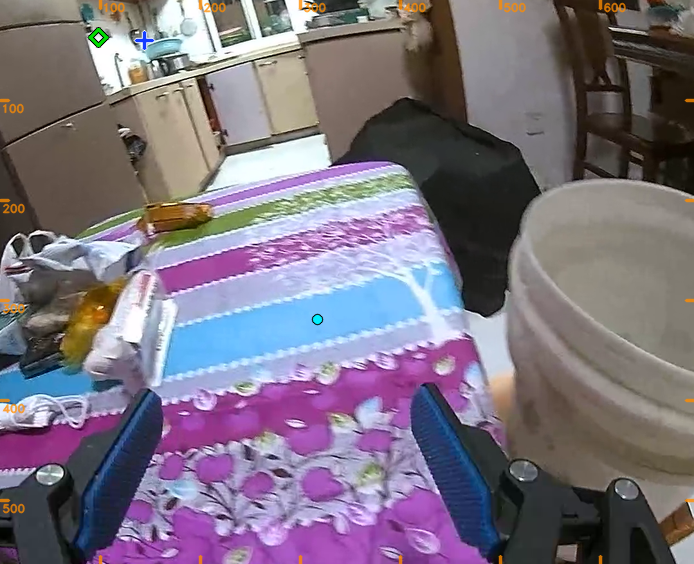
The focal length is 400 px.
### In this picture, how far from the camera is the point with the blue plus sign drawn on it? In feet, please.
8.6 feet

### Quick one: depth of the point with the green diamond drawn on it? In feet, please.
6.5 feet

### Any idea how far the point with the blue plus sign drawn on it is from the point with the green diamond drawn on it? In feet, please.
2.4 feet

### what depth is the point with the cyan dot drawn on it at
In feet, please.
1.0 feet

